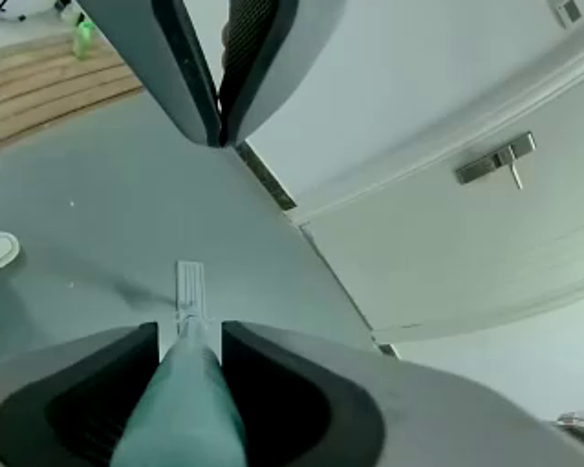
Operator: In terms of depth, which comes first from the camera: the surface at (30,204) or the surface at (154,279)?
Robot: the surface at (30,204)
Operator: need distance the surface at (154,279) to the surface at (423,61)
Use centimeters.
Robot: 140cm
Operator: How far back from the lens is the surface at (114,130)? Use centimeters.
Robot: 98cm
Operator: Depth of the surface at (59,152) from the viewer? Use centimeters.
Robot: 77cm
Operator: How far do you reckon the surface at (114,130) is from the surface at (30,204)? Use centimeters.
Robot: 51cm
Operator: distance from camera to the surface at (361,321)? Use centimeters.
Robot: 207cm
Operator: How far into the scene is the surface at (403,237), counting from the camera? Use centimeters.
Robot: 160cm
